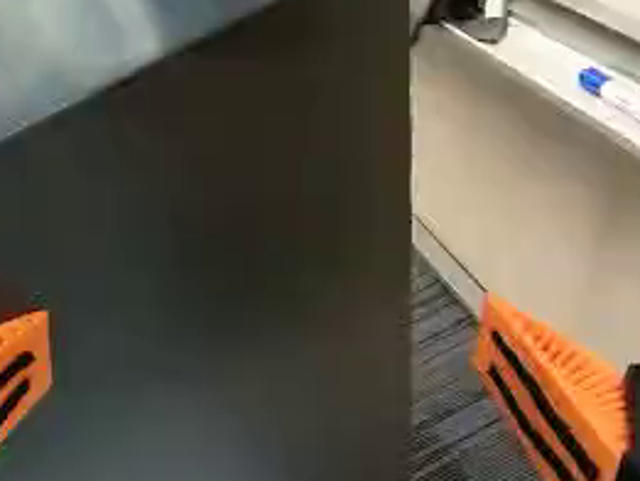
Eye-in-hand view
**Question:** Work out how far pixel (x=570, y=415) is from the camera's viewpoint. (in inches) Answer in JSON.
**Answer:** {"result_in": 5.7}

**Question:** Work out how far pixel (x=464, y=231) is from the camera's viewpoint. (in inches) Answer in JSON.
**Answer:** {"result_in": 46.7}

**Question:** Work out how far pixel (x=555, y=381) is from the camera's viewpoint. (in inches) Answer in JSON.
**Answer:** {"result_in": 5.9}

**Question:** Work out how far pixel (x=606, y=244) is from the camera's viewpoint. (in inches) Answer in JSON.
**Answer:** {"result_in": 34.7}

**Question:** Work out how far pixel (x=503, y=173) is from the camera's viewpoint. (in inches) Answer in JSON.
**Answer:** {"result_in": 40.0}

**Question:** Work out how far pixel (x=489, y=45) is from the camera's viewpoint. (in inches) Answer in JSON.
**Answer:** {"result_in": 24.6}

